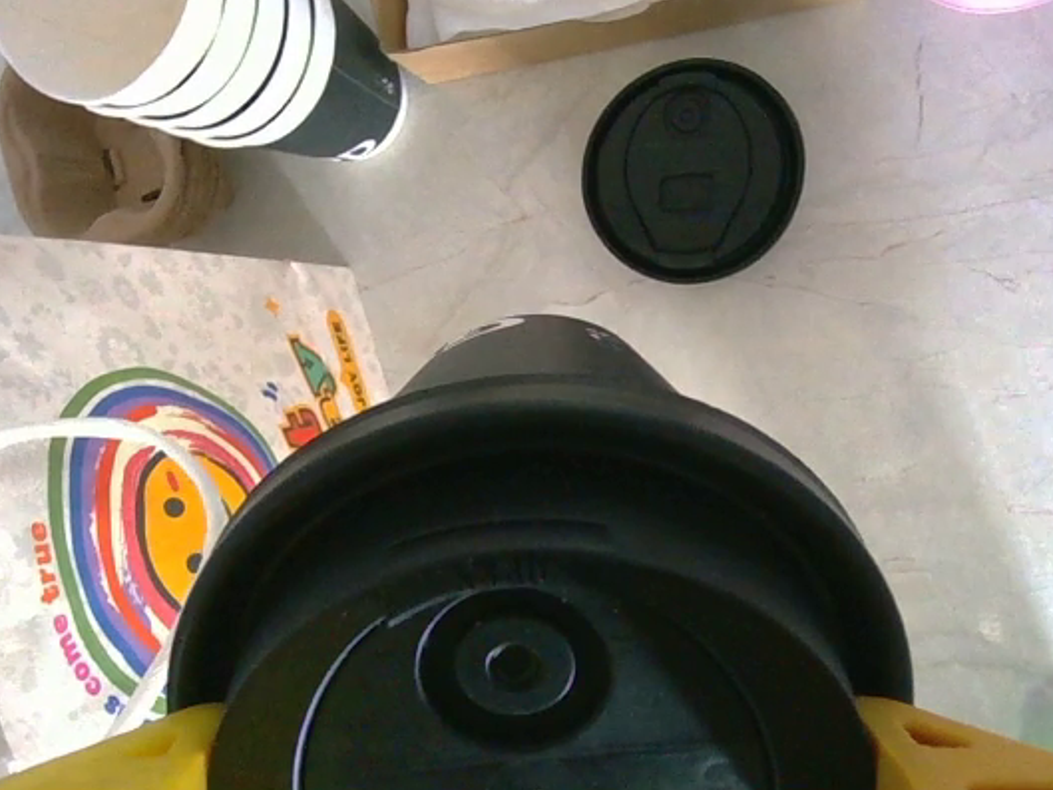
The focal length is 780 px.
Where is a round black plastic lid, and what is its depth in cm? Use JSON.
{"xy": [693, 154], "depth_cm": 30.6}
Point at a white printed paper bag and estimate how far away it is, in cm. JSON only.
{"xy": [56, 613], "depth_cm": 20.5}
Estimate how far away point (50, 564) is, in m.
0.21
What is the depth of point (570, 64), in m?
0.38
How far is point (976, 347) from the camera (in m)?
0.35
